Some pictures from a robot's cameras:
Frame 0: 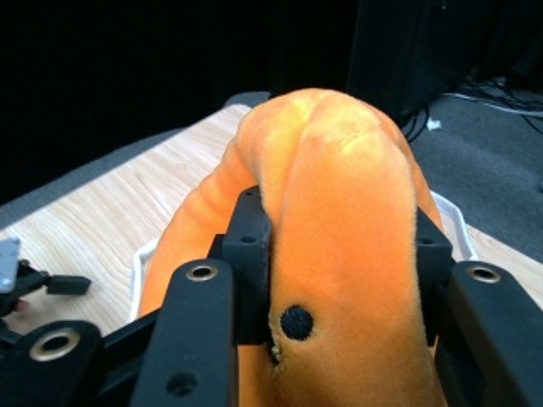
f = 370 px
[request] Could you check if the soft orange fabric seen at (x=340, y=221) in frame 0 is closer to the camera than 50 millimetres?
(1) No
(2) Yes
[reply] 1
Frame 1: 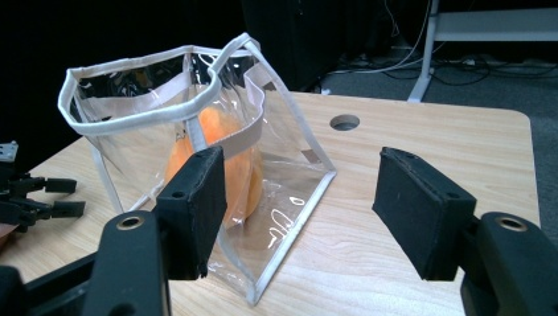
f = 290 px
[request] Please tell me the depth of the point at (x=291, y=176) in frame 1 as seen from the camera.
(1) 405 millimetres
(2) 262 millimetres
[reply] 1
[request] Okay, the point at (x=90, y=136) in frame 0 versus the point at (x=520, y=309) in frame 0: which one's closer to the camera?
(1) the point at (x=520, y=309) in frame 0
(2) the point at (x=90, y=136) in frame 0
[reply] 1
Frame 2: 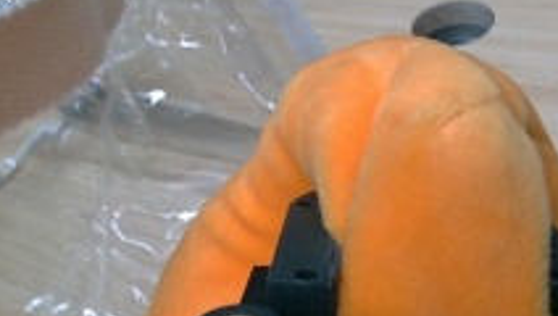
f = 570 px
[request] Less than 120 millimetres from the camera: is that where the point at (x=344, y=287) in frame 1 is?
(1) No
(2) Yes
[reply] 1
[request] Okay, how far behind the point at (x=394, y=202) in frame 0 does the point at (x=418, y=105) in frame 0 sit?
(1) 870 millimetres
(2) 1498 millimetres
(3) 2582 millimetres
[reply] 2
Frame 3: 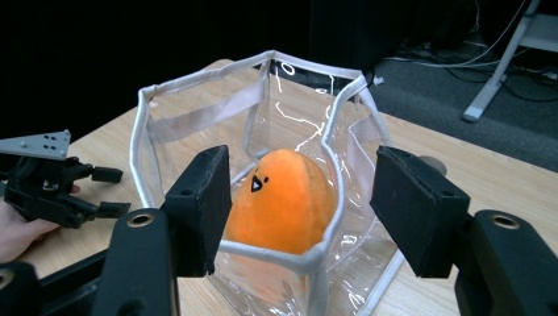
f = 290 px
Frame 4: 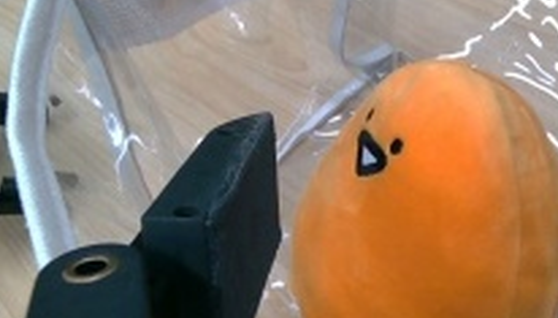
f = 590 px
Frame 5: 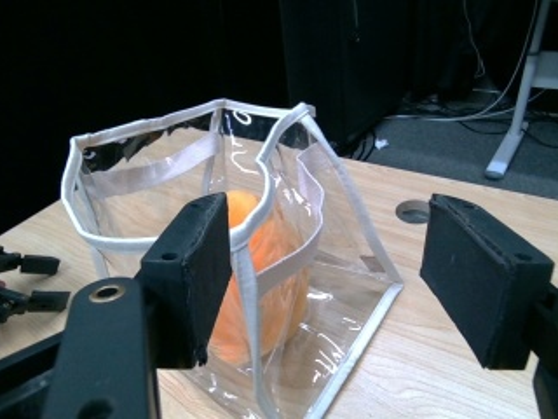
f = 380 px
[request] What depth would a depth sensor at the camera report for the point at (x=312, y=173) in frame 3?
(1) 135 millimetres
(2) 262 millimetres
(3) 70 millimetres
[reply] 2
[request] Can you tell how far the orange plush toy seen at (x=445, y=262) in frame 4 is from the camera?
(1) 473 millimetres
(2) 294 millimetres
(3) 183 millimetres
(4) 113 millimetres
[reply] 3
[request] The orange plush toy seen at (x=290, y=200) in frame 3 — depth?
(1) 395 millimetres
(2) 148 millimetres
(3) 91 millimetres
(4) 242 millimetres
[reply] 4
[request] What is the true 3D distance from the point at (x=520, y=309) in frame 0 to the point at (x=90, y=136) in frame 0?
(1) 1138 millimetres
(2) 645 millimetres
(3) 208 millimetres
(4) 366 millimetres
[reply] 1
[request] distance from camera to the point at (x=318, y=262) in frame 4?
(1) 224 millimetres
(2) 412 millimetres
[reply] 1
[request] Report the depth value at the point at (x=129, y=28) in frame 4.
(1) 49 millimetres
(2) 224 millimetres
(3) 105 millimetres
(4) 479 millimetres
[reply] 2
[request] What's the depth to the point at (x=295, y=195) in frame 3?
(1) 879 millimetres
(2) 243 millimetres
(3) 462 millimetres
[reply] 2
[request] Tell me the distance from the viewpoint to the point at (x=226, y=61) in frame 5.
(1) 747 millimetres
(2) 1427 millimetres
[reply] 2
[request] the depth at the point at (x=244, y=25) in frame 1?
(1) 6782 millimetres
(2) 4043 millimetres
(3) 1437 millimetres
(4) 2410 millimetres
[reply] 3
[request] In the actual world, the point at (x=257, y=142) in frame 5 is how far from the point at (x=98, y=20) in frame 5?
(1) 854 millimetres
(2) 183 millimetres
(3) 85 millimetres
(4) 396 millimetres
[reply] 1
